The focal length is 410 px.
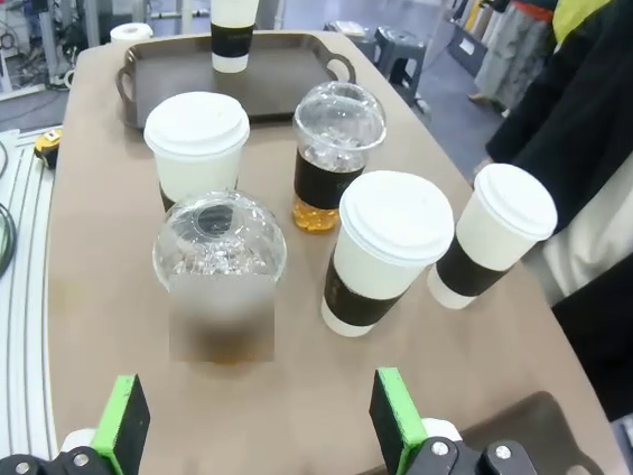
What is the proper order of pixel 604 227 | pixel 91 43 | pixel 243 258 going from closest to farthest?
1. pixel 243 258
2. pixel 604 227
3. pixel 91 43

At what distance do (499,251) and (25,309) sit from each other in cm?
62.0

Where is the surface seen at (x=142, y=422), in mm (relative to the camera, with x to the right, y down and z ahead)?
(-54, 58, 110)

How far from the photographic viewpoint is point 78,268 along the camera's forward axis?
0.391m

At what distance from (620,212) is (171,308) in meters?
0.547

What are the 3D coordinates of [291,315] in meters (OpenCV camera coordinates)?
(-0.025, 0.079, 0.408)

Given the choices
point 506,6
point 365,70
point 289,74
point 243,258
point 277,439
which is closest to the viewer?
point 243,258

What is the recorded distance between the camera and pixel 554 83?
532mm

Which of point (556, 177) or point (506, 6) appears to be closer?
point (556, 177)

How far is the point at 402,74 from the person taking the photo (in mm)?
2376

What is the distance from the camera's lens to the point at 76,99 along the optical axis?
1.881 ft

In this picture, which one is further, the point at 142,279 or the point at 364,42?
the point at 364,42

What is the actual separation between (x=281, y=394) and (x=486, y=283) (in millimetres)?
236

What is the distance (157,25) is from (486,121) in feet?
8.599

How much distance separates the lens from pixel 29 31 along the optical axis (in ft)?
6.883

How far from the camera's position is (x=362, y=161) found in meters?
0.388

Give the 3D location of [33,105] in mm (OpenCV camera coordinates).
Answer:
(-1643, -793, 1874)

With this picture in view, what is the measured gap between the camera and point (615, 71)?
386mm

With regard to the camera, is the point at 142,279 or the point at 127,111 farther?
the point at 127,111

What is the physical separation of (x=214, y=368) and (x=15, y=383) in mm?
325

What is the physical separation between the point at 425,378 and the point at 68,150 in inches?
21.64

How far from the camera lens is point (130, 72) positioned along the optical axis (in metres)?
0.610

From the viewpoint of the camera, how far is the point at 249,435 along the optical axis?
324mm
